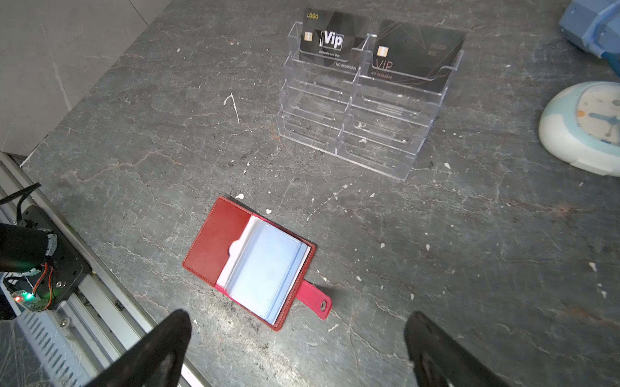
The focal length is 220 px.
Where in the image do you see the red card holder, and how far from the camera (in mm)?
(218, 243), 299 mm

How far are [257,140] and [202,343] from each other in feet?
0.90

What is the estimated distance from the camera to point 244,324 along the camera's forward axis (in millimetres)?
270

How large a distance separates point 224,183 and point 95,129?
338 millimetres

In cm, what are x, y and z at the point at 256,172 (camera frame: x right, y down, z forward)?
(-8.4, -3.1, 33.9)

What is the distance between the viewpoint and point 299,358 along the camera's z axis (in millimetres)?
250

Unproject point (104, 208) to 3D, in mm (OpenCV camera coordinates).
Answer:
(-353, 24, 362)

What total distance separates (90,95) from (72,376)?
0.51 m

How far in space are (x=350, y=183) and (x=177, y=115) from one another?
34.4 cm

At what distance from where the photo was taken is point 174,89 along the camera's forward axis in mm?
432

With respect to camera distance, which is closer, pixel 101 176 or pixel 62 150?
pixel 101 176

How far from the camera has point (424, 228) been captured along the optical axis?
0.910 ft

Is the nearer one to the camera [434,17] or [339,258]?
[339,258]

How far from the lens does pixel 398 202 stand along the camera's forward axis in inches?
11.50

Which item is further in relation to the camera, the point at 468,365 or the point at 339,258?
the point at 339,258

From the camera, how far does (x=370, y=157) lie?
12.54 inches

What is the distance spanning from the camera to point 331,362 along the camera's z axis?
24.5 centimetres

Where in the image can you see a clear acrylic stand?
(351, 126)

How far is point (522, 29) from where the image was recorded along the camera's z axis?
35.1 cm
